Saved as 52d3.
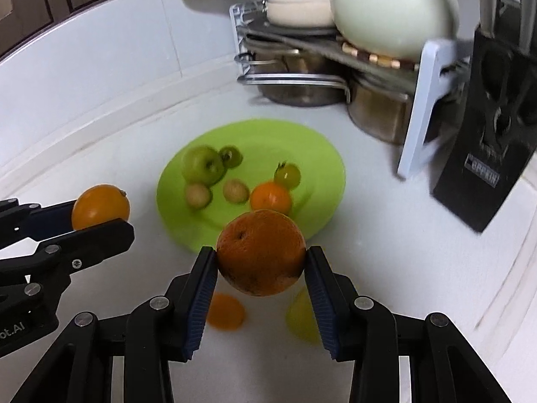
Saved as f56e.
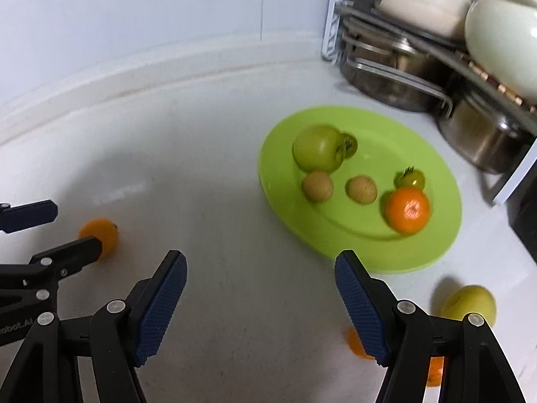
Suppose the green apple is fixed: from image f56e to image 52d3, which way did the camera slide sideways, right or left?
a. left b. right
b. right
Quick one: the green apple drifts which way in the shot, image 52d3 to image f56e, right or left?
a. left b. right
b. right
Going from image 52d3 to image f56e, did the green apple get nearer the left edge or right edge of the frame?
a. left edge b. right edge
b. right edge
